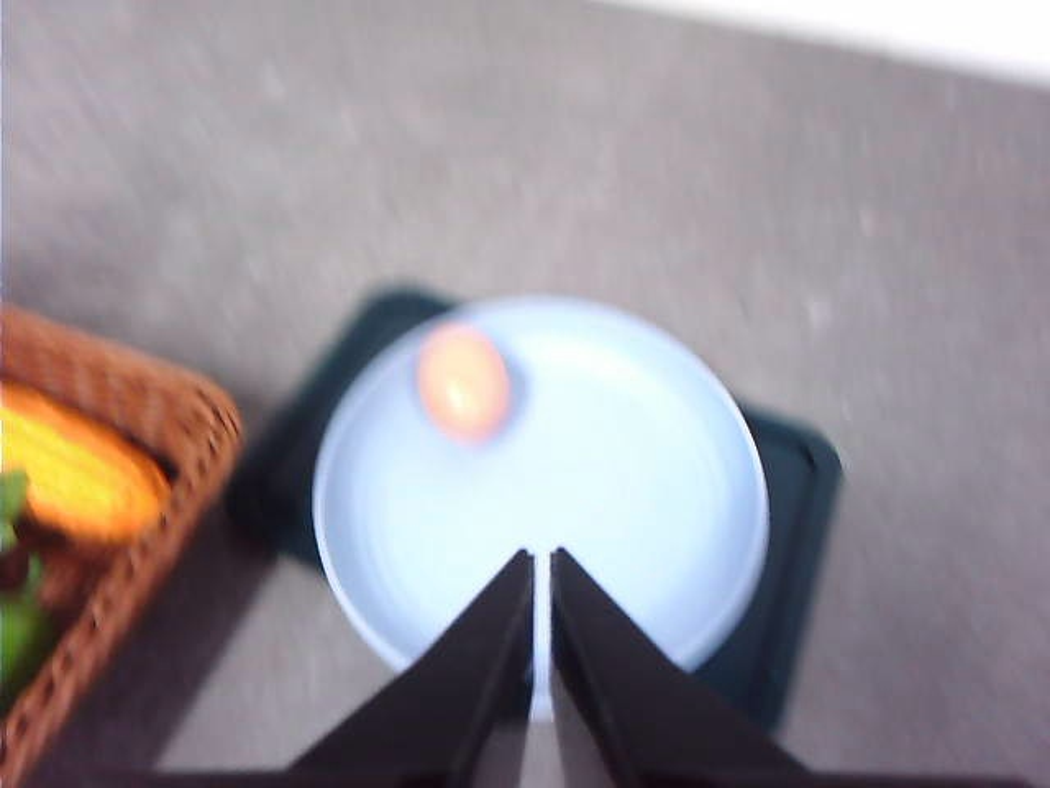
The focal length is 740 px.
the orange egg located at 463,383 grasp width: 4 cm
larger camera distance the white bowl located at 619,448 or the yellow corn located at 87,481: The white bowl
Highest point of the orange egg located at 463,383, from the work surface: 5 cm
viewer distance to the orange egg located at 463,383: 34 cm
